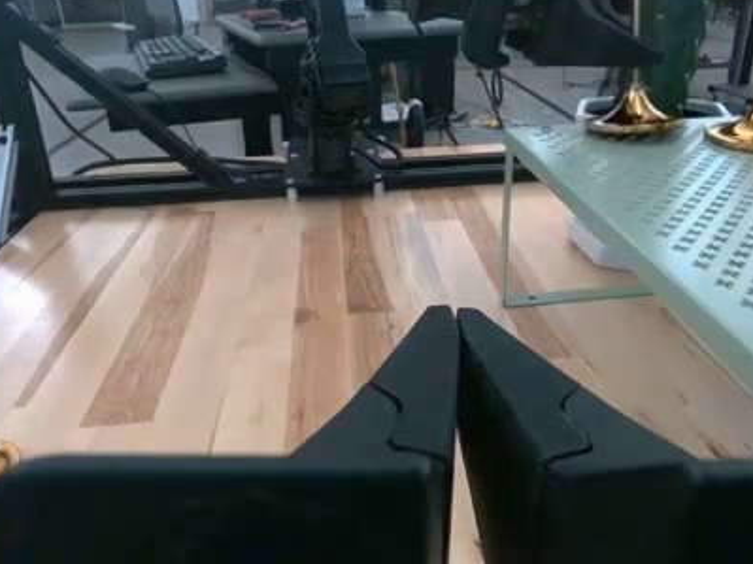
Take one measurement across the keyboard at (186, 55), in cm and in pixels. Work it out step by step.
Physical size ≈ 15.7 cm
Edge pixels: (139, 60), (220, 52)
Size in the image = √((220 − 139)² + (60 − 52)²) = 81 px
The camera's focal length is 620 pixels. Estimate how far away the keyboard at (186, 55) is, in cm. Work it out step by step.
Depth = focal length × physical size / size in the image = 620 × 15.7 / 81 = 120.2 cm
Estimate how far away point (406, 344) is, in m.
0.088
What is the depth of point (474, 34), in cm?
39.8
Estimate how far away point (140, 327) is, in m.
0.498
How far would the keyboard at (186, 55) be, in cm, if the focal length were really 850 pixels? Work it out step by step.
Depth = focal length × physical size / size in the image = 850 × 15.7 / 81 = 164.8 cm
